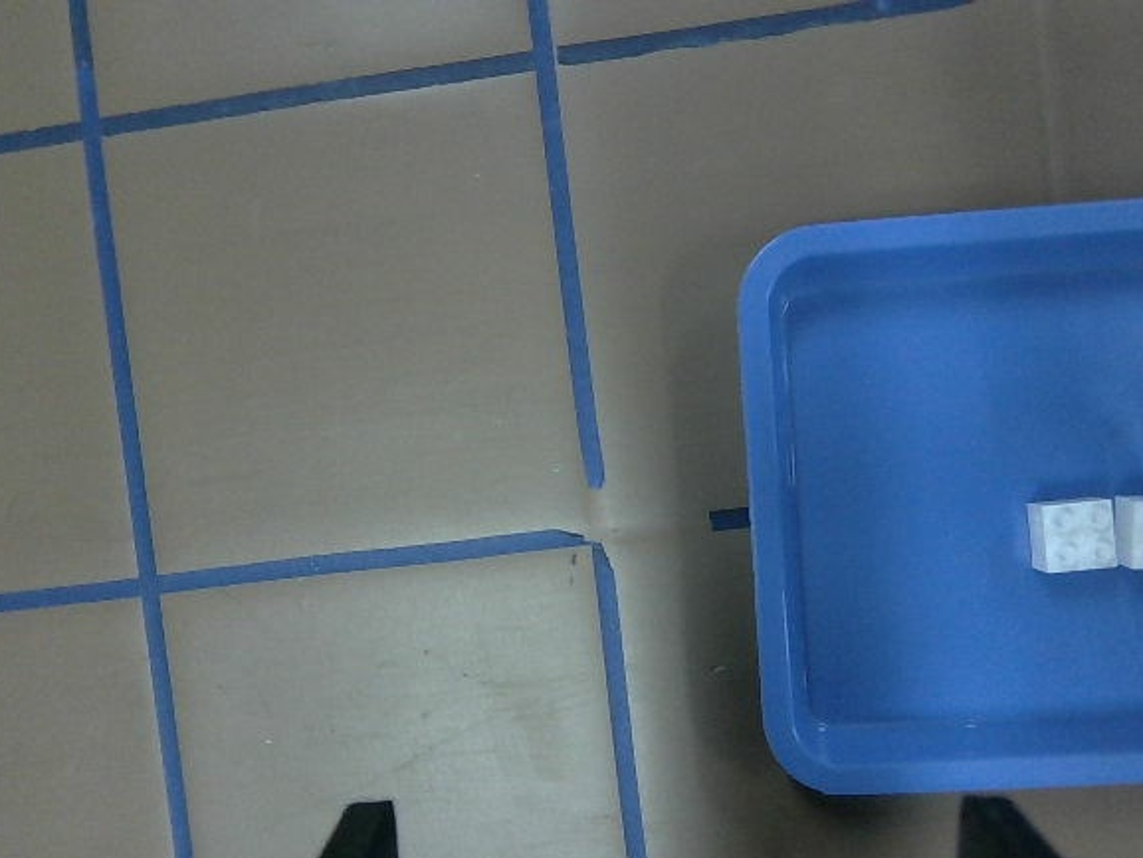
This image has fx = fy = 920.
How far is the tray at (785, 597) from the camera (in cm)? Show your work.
Real size ≈ 26.5 cm
Edges: (986, 213), (1015, 789)
Apparent size = √((1015 - 986)² + (789 - 213)²) = 577 px
Depth = focal length · real size / apparent size = 920 · 26.5 / 577 = 42.3 cm
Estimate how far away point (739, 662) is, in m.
0.46
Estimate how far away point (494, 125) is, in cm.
46.5
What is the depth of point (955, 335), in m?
0.45
